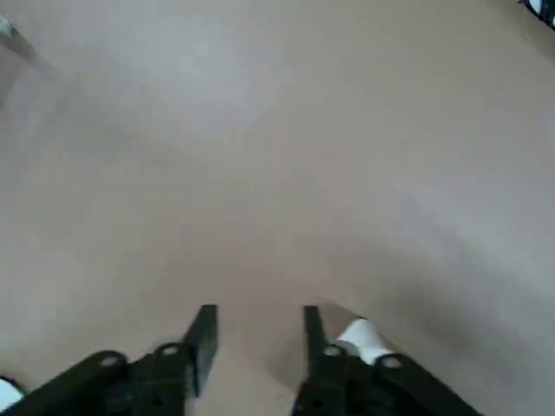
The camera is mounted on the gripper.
What depth would a depth sensor at the camera report for pixel <318, 131>? (Unit: millimetres) Answer in a sentence.
Answer: I'd say 492 millimetres.
How far are pixel <322, 263> and pixel <318, 131> from each other? (Unit: millimetres) Tell me briefly.
Answer: About 199 millimetres apart.
What's the distance from my viewpoint to pixel <341, 302>? (Unit: millimetres) Answer in a sentence.
Answer: It's roughly 528 millimetres from the lens.
Where along the depth axis is pixel <119, 51>, counting from the camera? (Unit: millimetres) Tell me briefly.
Answer: Roughly 489 millimetres from the viewpoint.
What is the distance between the camera and pixel <283, 284>? (Unit: millimetres) Tell me briefly.
Answer: About 529 millimetres from the camera.
How much depth separates pixel <89, 380> from pixel <322, 263>? (Unit: millimetres) Answer in a sentence.
Answer: The gap is 427 millimetres.
From the camera, how far is pixel <358, 315>? (Unit: millimetres) Tell me briefly.
Answer: Roughly 530 millimetres.
